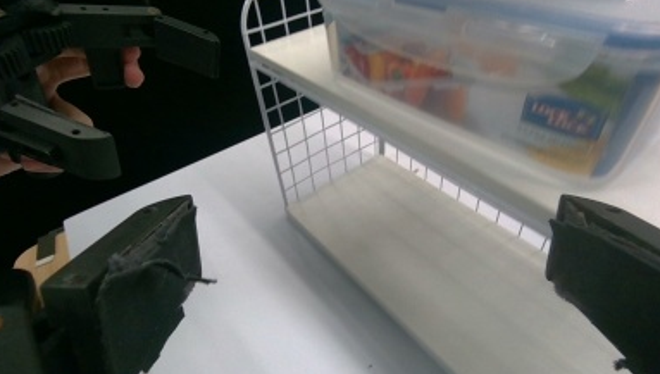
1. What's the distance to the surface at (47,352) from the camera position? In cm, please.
Somewhere near 5.3 centimeters.
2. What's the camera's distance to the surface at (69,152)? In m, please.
0.142 meters from the camera.
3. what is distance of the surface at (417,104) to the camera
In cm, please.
The surface at (417,104) sits about 20.1 centimeters away.
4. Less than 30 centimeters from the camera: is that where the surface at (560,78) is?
yes
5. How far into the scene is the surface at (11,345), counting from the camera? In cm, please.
The depth is 5.2 centimeters.
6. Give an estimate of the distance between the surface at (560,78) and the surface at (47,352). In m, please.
I'd say 0.157 meters.
